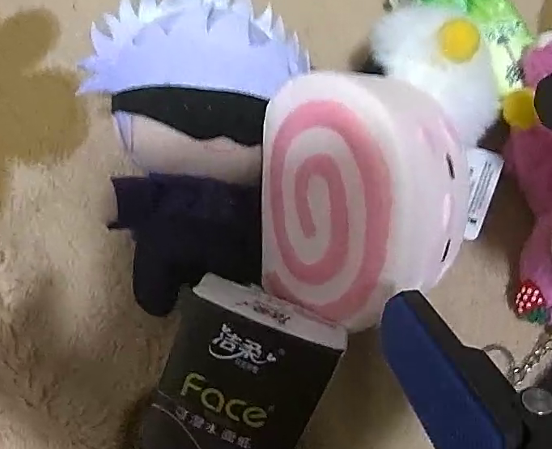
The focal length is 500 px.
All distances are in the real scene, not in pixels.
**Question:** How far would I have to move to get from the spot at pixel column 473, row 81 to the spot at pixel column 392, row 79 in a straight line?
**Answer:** roughly 33 mm

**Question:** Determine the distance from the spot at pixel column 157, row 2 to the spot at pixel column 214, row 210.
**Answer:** roughly 75 mm

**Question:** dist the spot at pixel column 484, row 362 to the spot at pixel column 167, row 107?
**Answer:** roughly 115 mm

